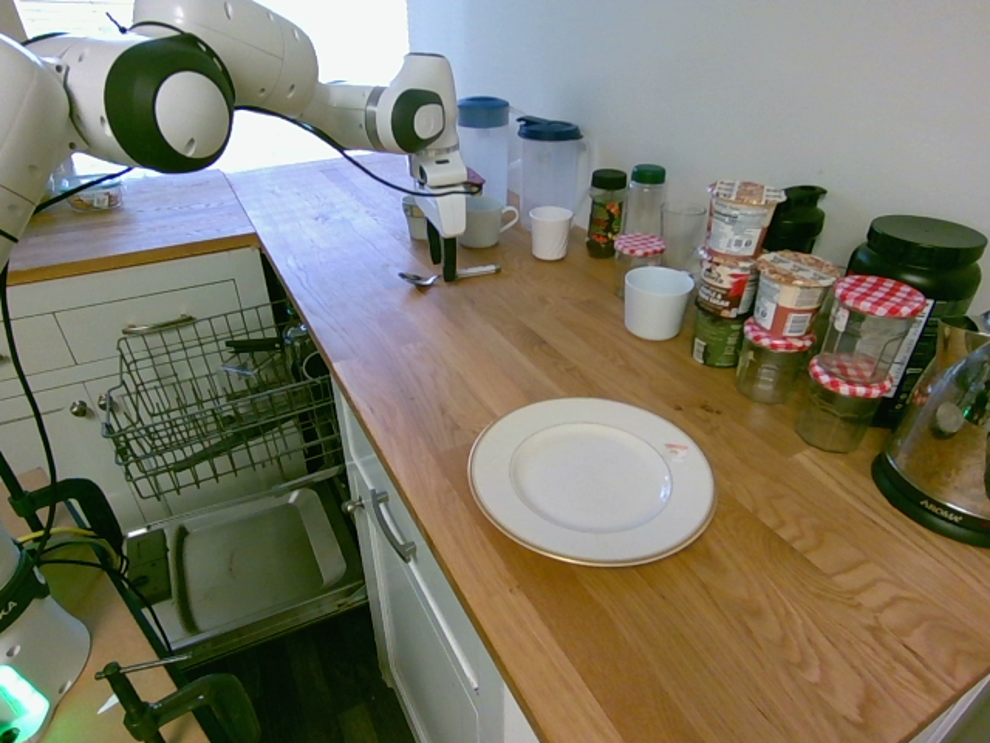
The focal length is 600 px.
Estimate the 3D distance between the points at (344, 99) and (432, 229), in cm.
27.8
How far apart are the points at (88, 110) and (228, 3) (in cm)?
17.0
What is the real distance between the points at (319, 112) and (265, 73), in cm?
23.7
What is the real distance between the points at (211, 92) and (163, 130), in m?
0.05
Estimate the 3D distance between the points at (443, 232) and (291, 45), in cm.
36.1
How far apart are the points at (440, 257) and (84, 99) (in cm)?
65.8
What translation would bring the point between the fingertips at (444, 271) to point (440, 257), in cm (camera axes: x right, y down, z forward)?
-1.1, -3.0, 2.7
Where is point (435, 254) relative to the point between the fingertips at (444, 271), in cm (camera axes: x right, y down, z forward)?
-1.9, -3.5, 2.1
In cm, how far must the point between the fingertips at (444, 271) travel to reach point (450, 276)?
5.0
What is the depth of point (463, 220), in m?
0.94
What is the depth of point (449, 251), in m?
1.00
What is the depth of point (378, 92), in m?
0.83
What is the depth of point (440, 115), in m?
0.87
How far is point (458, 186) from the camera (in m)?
0.92
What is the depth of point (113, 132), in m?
0.49
